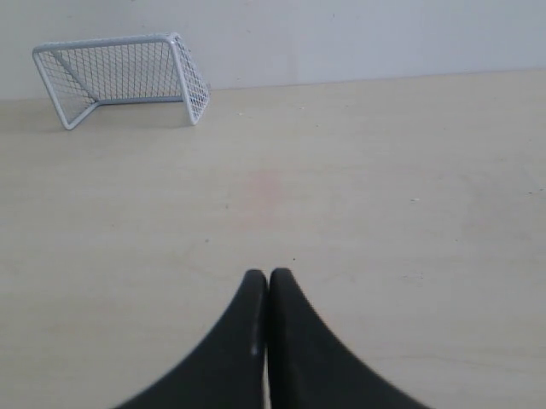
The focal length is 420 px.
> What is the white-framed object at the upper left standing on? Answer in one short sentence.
It is standing on the pale, flat surface.
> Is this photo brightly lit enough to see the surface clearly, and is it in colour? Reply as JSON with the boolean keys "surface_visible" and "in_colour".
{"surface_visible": true, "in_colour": true}
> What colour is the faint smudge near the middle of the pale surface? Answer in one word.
Pink
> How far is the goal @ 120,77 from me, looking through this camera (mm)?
The depth is 650 millimeters.
